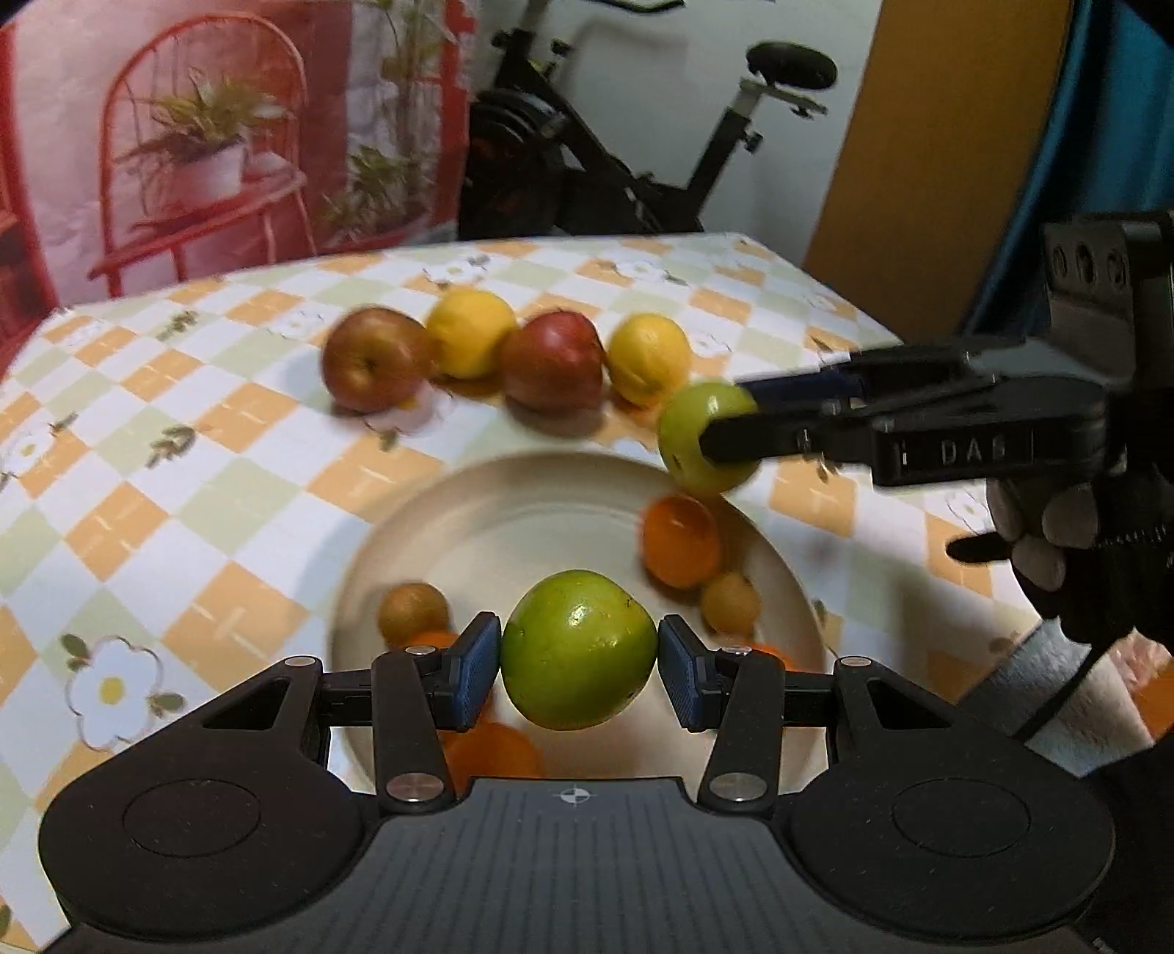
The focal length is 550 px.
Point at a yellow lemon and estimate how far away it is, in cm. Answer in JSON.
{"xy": [470, 323], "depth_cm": 30.9}
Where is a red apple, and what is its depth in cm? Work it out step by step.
Location: (552, 362)
Opposite edges: (501, 361), (604, 361)
Apparent size = 604 - 501 = 103 px
Physical size ≈ 5.8 cm
Distance from the camera = focal length * physical size / apparent size = 550 * 5.8 / 103 = 31.0 cm
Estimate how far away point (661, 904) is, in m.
0.042
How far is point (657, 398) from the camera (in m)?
0.319
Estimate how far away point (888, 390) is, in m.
0.208
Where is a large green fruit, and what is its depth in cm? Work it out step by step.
Location: (577, 643)
Opposite edges: (517, 708), (630, 595)
Apparent size = sqrt((630 - 517)^2 + (708 - 595)^2) = 160 px
Physical size ≈ 4.4 cm
Distance from the camera = focal length * physical size / apparent size = 550 * 4.4 / 160 = 15.1 cm
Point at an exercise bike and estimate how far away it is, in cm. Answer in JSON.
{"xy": [540, 173], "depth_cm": 122.8}
